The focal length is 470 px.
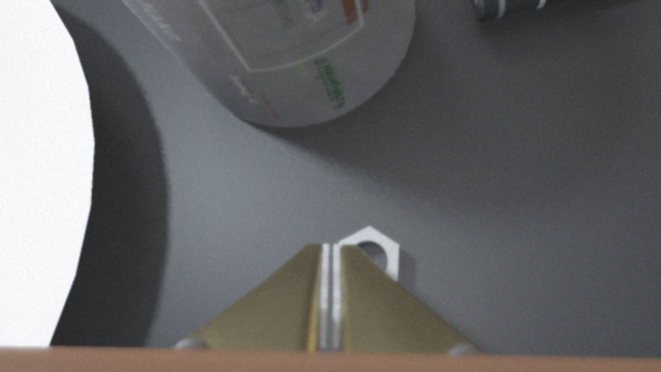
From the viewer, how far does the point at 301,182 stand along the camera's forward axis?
0.143 m

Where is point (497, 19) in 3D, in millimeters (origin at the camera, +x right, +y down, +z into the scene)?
(51, -51, 146)

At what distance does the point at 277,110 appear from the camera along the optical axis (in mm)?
132

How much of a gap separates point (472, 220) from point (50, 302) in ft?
0.372

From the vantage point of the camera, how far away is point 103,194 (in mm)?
155

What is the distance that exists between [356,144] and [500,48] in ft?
0.171

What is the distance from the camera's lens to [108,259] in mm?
148

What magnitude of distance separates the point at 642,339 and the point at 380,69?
95 millimetres

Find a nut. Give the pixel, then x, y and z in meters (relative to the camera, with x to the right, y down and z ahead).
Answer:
(381, 241), at (0.014, 0.015, 0.125)

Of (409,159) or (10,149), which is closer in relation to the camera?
(409,159)

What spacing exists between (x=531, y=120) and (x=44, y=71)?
0.490 ft

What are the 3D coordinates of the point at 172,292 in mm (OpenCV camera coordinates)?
(-47, 32, 141)

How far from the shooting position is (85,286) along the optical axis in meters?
0.147

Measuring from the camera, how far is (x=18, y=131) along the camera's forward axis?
15.9 centimetres

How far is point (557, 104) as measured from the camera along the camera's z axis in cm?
13.5

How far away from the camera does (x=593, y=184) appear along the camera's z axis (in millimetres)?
127
